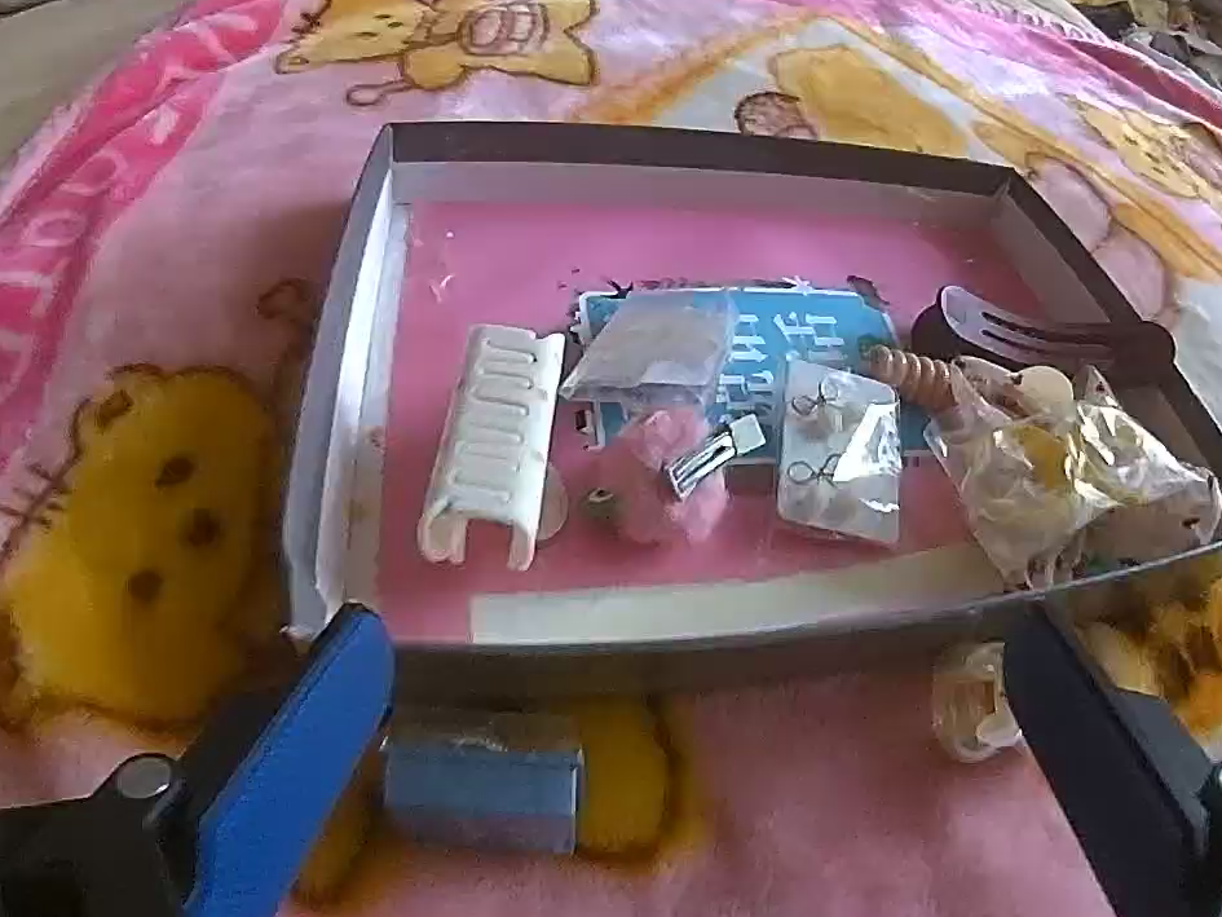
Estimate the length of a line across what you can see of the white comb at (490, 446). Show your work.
Physical size ≈ 2.6 cm
Opposite edges: (442, 440), (547, 455)
Size in the image = √((547 − 442)² + (455 − 440)²) = 106 px
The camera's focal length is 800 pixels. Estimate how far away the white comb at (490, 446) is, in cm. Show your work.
Distance = focal length × physical size ÷ size in the image = 800 × 2.6 ÷ 106 = 19.6 cm
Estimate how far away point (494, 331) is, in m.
0.219
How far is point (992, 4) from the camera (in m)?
0.747
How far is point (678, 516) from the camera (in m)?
0.206
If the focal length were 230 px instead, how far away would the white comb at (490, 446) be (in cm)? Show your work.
Distance = focal length × physical size ÷ size in the image = 230 × 2.6 ÷ 106 = 5.6 cm
